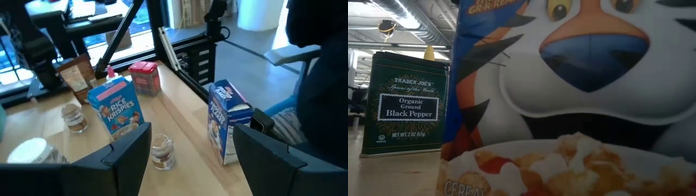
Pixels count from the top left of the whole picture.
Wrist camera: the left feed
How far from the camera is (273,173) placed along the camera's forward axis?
6.9 centimetres

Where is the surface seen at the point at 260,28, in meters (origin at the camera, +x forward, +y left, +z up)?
(3.010, -1.457, 1.237)

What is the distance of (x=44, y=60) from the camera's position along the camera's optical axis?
478mm

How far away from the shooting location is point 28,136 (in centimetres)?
40.7

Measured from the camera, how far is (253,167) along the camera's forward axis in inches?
3.24

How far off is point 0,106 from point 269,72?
2214 mm

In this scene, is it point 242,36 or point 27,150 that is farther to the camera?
point 242,36

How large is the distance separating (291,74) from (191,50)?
1.749 metres

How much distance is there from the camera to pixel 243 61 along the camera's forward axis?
2257mm

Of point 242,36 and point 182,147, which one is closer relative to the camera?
point 182,147

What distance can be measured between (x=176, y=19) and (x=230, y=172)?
349.1cm

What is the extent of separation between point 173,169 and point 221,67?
202.1 cm

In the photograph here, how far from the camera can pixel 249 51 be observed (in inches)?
96.81

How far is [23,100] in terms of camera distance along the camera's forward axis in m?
0.513

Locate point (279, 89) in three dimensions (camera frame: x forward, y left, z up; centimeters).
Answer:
(174.6, -103.4, 10.3)

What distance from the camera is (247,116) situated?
0.779ft

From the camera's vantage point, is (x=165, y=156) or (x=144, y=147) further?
(x=165, y=156)

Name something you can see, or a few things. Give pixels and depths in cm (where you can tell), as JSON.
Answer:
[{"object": "red tin", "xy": [144, 78], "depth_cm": 44.8}, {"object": "small glass jar", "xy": [162, 151]}, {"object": "blue cereal box", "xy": [225, 121], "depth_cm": 25.2}]
